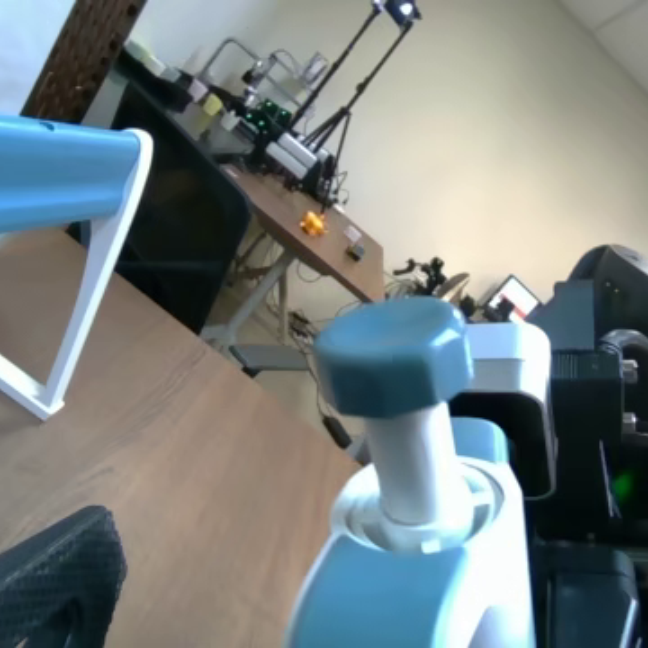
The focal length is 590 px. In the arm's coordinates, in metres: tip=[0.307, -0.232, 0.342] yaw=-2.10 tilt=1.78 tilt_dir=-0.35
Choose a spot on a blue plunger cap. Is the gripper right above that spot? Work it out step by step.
Blue plunger cap: pixel (393, 362)
Going straight down, the gripper lands at: (381, 541)
Error right in the picture ≈ -0.022 m (measured in the arm's xy plane; from this camera angle, the point appears right of the landing spot)
Error up in the picture ≈ -0.024 m (measured in the arm's xy plane; from this camera angle, the point appears above the landing spot)
Picture right, in the arm's axes = (cos(yaw), sin(yaw)) = (cos(-2.10), sin(-2.10)) = (-0.505, -0.863)
Picture up, in the arm's axes = (-sin(yaw), cos(yaw)) = (0.863, -0.505)
Move = error right × picture right + error up × picture up = -0.022 × (-0.505, -0.863) + (-0.024) × (0.863, -0.505) = (-0.010, 0.031) m
New position = tip + move = (0.307, -0.232) + (-0.010, 0.031) = (0.297, -0.201) m
Distance to move = √((-0.010)² + 0.031²) = 0.033 m
Lined up (within 0.02 m)? 0.033 ≥ 0.02, so no
